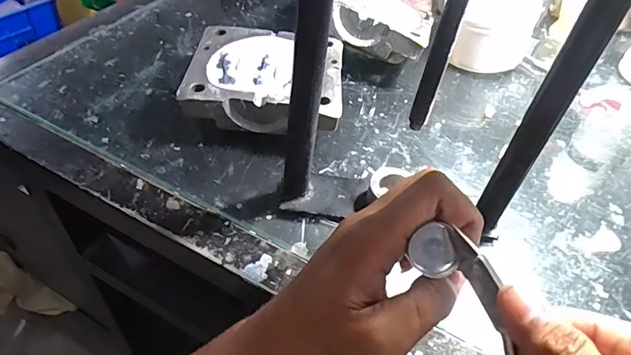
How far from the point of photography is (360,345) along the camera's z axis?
196 mm

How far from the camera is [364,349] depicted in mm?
195

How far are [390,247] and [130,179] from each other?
21.6 centimetres

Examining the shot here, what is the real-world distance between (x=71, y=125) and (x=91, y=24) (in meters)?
0.15

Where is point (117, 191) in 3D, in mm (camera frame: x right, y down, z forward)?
(-142, 10, 319)

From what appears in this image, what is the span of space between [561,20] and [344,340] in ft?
1.72

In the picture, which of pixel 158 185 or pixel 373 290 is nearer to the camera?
pixel 373 290

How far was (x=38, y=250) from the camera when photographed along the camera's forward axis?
82.0cm

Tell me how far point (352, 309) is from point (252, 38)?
0.924ft

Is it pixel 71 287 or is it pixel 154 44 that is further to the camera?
pixel 71 287

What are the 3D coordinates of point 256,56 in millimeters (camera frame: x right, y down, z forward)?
(-51, -105, 381)

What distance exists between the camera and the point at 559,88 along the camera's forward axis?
24.2 centimetres

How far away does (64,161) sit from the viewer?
33.5cm

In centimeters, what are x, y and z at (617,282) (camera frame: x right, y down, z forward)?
(20.9, 7.3, 30.6)

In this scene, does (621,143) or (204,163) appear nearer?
(204,163)

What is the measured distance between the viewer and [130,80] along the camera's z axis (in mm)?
407

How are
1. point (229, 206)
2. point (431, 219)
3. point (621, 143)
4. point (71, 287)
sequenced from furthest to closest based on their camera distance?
point (71, 287)
point (621, 143)
point (229, 206)
point (431, 219)

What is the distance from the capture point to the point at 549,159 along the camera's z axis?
0.39 m

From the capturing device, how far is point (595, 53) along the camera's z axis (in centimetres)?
22.2

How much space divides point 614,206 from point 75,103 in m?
0.45

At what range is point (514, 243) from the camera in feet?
1.06

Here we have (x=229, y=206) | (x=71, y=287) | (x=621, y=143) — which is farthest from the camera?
(x=71, y=287)

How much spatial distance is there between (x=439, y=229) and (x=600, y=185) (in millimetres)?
248
